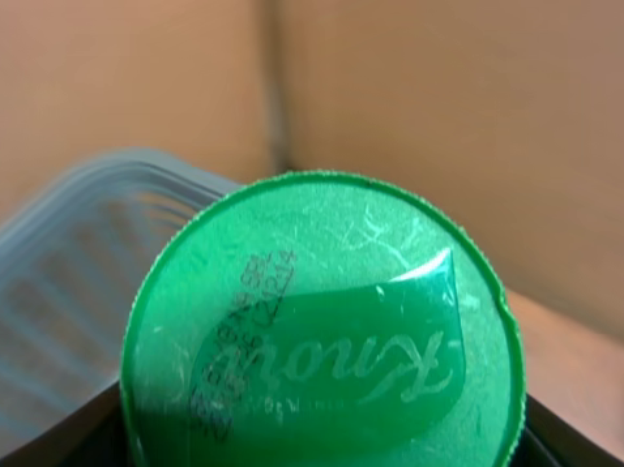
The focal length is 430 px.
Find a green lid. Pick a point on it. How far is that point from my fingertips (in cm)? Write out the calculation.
Where the fingertips would meet: at (314, 386), depth ≈ 9.5 cm
Green lid: at (324, 356), depth ≈ 7.0 cm
Ahead = object depth - fingertip depth = 7.0 - 9.5 = -2.5 cm
Right of the fingertips ≈ 0.2 cm
Down from the fingertips ≈ -1.4 cm
Straight-line distance = √(ahead² + right² + down²) = √((-2.5)² + 0.2² + (-1.4)²) = 2.9 cm
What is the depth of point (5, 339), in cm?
36.8
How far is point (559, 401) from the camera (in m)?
0.532
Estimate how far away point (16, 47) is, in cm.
36.4
